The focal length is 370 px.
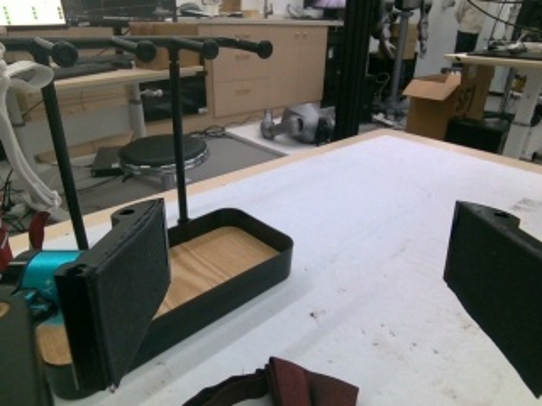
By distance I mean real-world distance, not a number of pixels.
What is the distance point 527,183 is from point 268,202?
1.250 ft

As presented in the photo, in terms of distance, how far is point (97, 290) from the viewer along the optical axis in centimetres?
6.4

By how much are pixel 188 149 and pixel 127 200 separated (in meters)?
0.77

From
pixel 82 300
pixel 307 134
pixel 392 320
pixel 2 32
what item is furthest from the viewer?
pixel 307 134

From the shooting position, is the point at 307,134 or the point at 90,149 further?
the point at 307,134

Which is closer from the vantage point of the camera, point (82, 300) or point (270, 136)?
point (82, 300)

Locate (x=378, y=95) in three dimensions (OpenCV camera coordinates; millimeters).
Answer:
(1046, -1049, 3575)

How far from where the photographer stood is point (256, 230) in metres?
0.36

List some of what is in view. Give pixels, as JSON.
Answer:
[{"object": "bow tie", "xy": [285, 388]}, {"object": "white hanger", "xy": [2, 112]}]

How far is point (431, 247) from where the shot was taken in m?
0.37

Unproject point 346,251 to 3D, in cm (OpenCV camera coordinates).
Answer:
(7.4, 4.7, 36.1)

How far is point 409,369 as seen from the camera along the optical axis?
0.24m

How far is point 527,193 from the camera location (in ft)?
1.62

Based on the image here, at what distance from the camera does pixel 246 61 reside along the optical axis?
2.92 metres

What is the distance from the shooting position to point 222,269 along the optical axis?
1.038ft

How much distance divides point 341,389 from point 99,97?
2347 mm

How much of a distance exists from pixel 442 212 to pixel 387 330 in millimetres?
224

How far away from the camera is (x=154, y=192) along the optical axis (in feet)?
6.48
